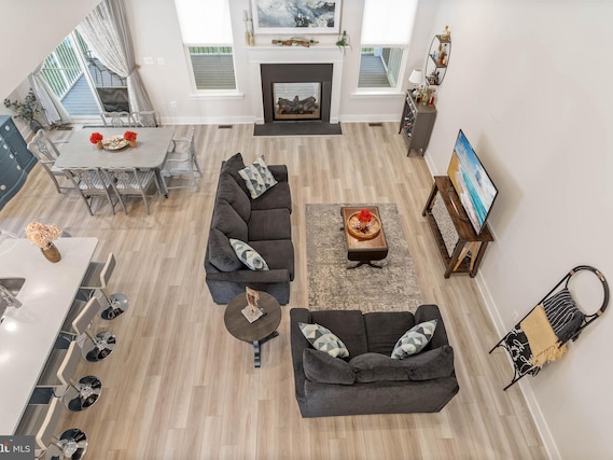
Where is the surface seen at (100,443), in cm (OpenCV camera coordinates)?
(-201, 209, 364)

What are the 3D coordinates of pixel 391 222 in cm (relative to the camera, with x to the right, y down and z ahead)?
(132, -12, 581)

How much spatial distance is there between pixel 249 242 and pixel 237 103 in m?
3.87

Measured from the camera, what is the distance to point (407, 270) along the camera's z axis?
517 cm

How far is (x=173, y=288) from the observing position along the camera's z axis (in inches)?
194

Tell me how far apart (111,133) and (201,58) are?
9.36 ft

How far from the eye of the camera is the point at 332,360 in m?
3.27

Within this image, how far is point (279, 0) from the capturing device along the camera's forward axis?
619 centimetres

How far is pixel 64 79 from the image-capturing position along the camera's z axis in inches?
318

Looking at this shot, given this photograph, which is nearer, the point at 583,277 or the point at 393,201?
the point at 583,277

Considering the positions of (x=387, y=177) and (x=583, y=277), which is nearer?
(x=583, y=277)

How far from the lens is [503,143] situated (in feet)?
14.3

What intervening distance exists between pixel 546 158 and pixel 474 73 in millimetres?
2011

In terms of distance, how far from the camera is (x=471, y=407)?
12.9 ft

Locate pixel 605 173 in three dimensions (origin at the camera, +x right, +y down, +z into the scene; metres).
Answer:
(2.37, -0.44, 2.96)

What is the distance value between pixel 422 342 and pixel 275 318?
1.49 m

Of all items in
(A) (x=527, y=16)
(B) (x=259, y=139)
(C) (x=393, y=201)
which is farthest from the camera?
(B) (x=259, y=139)

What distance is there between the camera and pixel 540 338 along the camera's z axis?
3477mm

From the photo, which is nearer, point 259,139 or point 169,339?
point 169,339

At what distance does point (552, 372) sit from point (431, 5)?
5.87 meters

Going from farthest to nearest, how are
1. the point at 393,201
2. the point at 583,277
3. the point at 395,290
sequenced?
1. the point at 393,201
2. the point at 395,290
3. the point at 583,277

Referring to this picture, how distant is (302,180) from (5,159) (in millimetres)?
4819

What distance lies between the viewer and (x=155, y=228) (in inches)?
224
